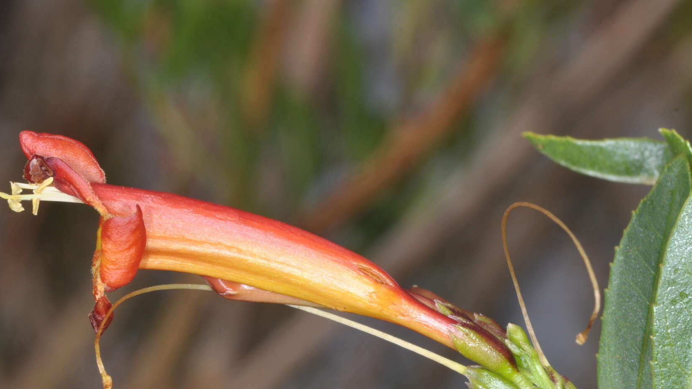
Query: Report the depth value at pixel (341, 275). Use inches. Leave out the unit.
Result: 4.5
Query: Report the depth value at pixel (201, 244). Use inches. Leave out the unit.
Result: 4.4
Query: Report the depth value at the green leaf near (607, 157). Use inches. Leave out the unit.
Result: 5.1
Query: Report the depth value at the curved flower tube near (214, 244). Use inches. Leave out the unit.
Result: 4.4
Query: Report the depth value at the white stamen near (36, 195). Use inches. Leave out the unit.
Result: 4.4
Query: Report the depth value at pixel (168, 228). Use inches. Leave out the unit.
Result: 4.4
